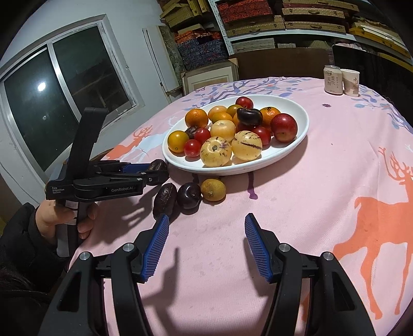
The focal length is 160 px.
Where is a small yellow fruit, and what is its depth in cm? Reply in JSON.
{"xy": [213, 190], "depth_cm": 17.4}
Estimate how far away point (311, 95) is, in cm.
34.1
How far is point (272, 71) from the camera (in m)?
1.052
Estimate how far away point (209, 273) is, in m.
0.122
